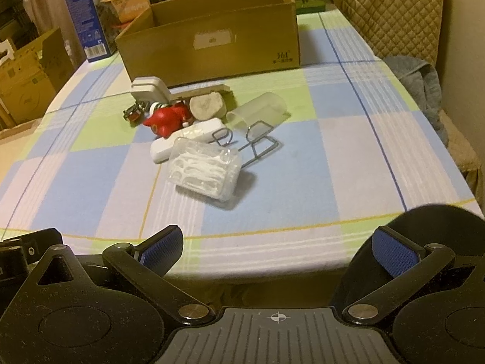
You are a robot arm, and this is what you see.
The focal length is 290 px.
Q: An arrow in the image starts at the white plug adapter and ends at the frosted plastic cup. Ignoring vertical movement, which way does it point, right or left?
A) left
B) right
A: B
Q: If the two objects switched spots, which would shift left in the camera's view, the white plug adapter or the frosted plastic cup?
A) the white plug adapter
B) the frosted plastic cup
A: B
